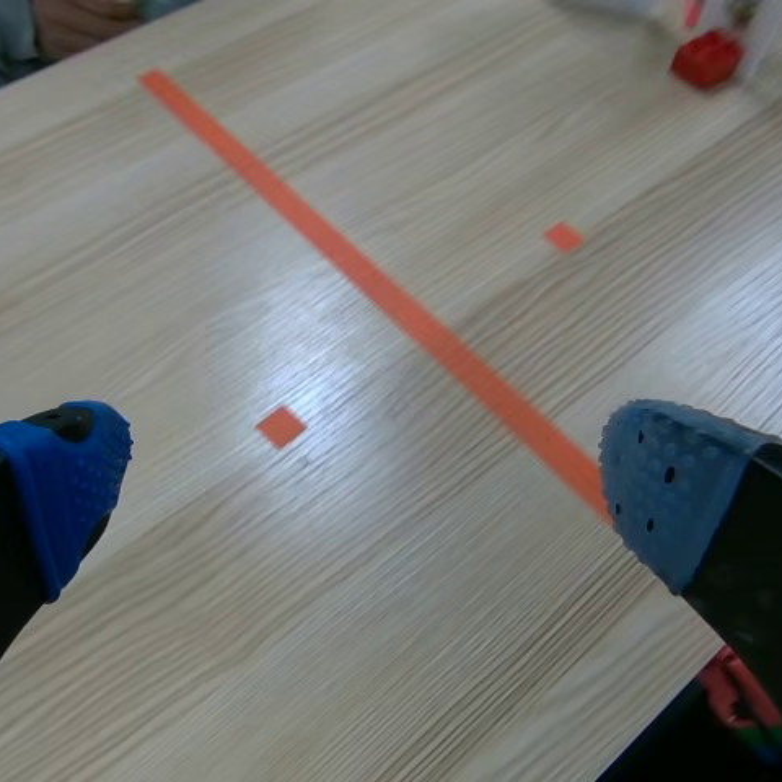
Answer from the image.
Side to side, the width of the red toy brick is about 4 cm.
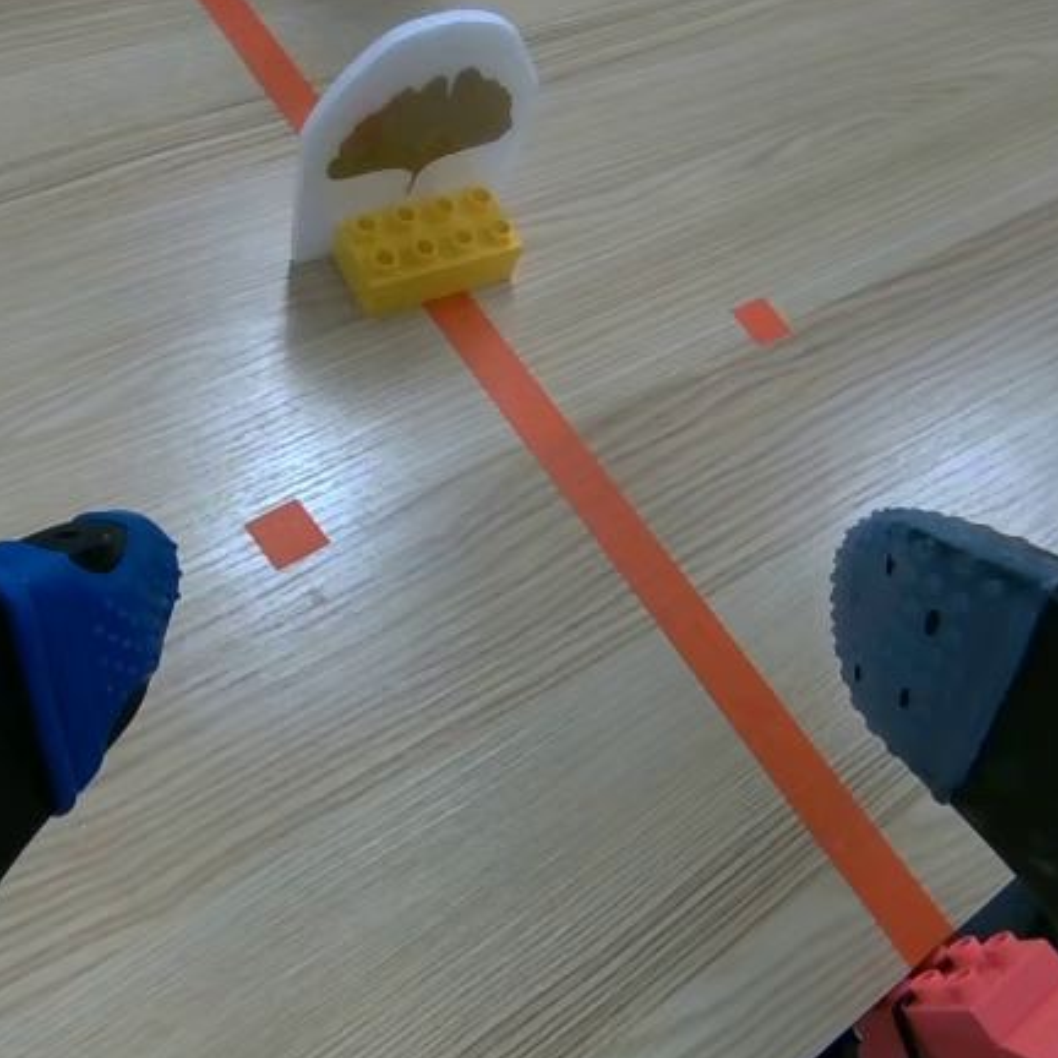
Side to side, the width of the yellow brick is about 4 cm.
